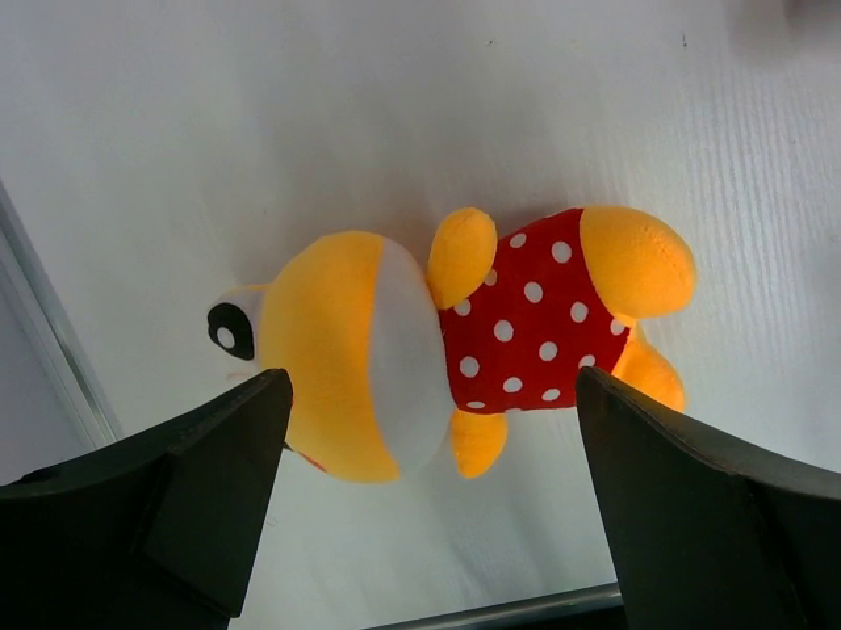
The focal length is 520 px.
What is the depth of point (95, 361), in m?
0.294
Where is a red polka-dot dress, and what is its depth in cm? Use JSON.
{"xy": [521, 337], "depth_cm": 19.9}
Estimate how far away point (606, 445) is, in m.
0.123
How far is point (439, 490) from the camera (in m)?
0.293
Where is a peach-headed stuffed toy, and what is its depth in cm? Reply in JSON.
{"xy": [410, 360], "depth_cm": 19.1}
